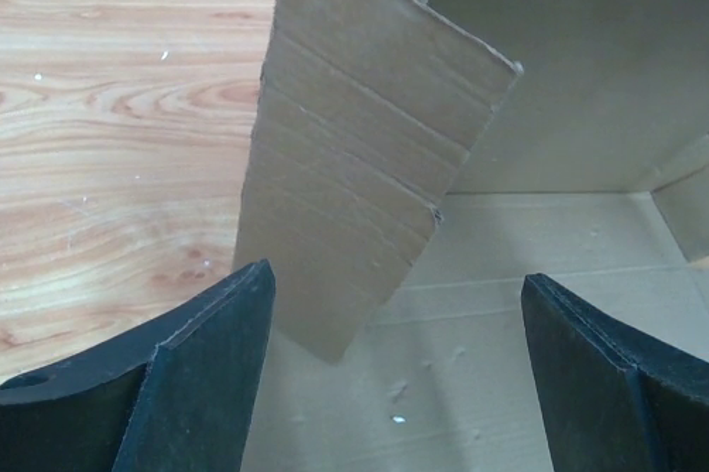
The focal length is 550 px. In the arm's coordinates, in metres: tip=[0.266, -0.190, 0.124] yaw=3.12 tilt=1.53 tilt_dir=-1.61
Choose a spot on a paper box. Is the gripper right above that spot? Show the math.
Paper box: pixel (533, 71)
Going straight down, the gripper lands at: (311, 405)
Error right in the image ≈ 0.063 m
Error up in the image ≈ 0.123 m
Image right, in the arm's axes = (cos(yaw), sin(yaw)) = (cos(3.12), sin(3.12)) = (-1.000, 0.022)
Image up, in the arm's axes = (-sin(yaw), cos(yaw)) = (-0.022, -1.000)
Move = error right × image right + error up × image up = 0.063 × (-1.000, 0.022) + 0.123 × (-0.022, -1.000) = (-0.066, -0.122) m
New position = tip + move = (0.266, -0.190) + (-0.066, -0.122) = (0.200, -0.312) m
Length of the move = √((-0.066)² + (-0.122)²) = 0.139 m
Lined up (within 0.02 m)? 0.139 ≥ 0.02, so no
